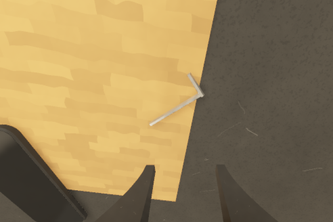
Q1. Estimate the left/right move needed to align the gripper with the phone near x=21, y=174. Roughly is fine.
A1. Left 7in

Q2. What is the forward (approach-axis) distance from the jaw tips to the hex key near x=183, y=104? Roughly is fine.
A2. 1in

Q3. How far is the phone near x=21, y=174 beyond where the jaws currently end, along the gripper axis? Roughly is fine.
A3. 1in

